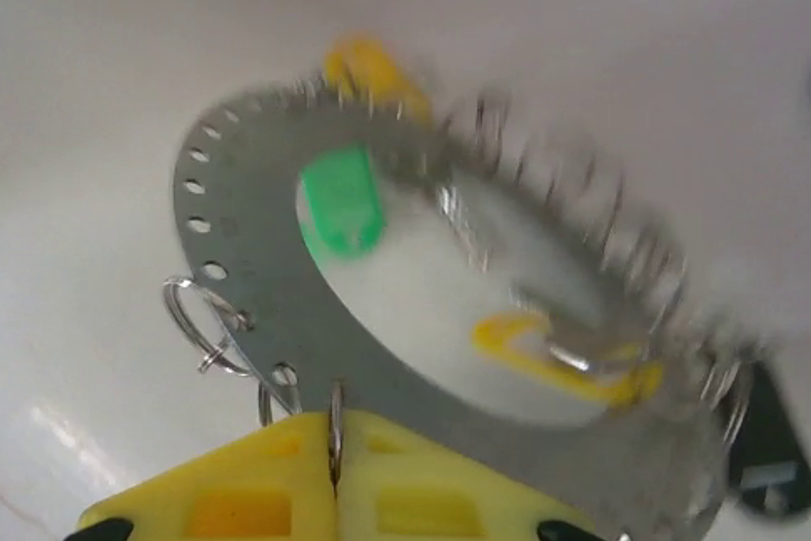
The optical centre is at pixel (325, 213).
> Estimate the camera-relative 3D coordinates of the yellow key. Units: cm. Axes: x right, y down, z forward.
(6.2, 4.0, 19.8)
